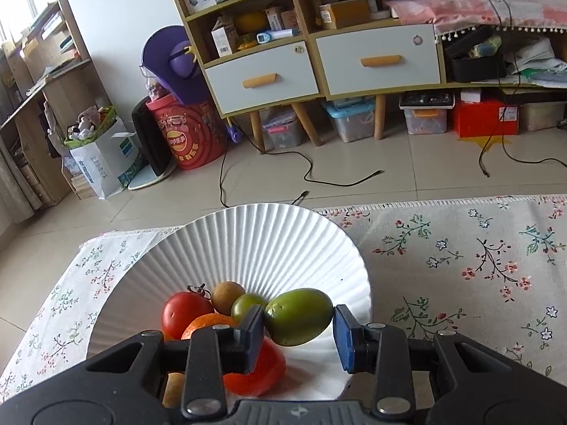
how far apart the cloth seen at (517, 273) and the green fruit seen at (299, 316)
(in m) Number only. 0.170
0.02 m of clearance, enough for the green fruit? No
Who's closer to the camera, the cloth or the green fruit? green fruit
